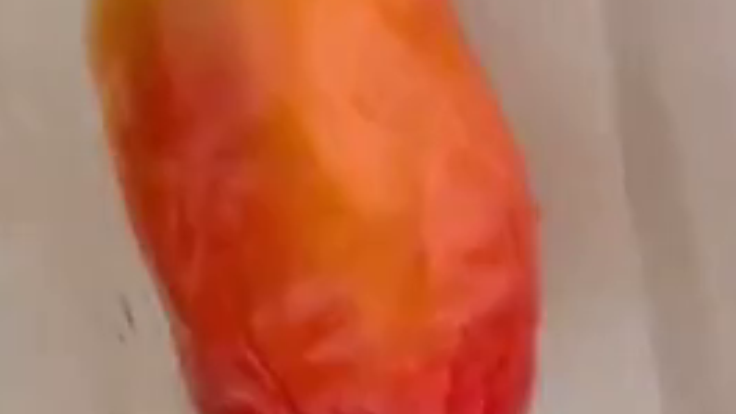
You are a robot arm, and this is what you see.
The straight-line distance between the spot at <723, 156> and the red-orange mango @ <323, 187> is 3.4 in.
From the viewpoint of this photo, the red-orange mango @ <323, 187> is 5.0 in away.
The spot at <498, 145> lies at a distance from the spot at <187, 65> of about 1.8 in.
